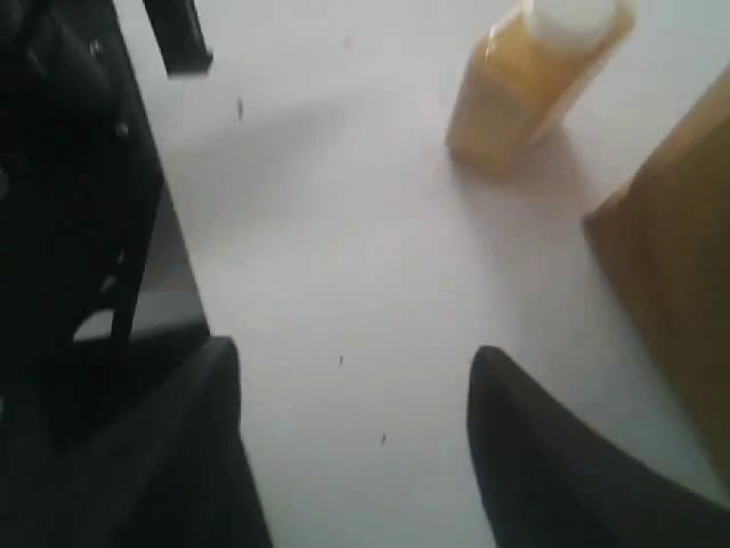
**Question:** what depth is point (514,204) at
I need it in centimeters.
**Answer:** 39.9

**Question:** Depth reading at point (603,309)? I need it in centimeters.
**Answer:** 37.6

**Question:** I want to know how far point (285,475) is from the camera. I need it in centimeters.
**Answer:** 35.6

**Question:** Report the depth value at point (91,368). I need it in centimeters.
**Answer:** 37.5

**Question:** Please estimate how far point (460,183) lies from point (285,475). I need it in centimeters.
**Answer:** 22.9

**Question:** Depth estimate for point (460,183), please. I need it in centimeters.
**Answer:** 40.5

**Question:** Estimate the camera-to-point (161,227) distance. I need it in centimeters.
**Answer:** 40.0

